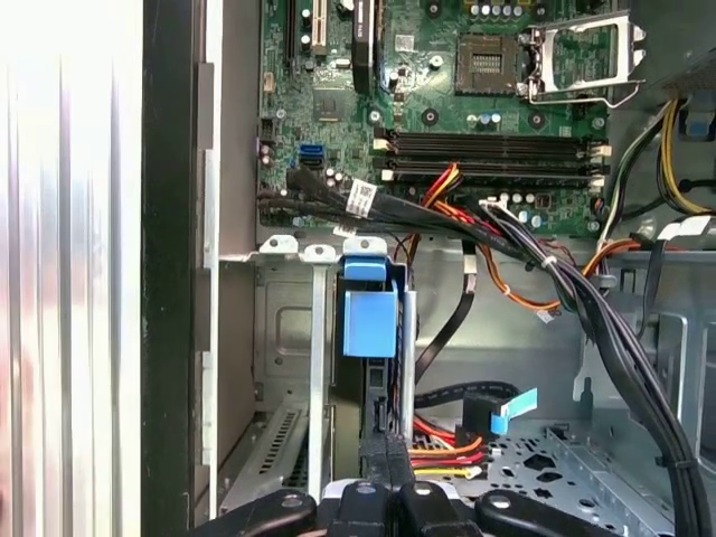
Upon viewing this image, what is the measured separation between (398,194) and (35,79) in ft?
0.94

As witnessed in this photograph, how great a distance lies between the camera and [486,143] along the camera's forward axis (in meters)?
0.30

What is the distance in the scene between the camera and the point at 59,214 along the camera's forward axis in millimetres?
335

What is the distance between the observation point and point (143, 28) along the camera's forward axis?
0.515 feet

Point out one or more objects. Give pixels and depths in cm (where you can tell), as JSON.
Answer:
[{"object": "black wire", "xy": [448, 394]}, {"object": "board", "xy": [470, 124], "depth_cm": 31.1}]

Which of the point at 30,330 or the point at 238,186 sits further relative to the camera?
the point at 30,330

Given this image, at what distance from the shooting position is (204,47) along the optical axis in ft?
0.53

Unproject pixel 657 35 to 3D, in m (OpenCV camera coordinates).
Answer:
(0.185, -0.146, 0.269)

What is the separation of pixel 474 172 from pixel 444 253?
0.204ft

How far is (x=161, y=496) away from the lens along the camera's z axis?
16.5 cm

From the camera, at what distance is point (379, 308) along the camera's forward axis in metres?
0.18

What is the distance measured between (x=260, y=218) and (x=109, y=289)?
134mm

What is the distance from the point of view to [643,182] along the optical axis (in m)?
0.32

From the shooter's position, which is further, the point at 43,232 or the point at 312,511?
the point at 43,232

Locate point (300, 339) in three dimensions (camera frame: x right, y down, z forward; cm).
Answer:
(-4.1, 5.0, 33.4)

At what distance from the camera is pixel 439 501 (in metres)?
0.10

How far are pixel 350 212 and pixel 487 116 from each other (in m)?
0.13

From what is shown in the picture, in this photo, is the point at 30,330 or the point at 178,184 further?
the point at 30,330
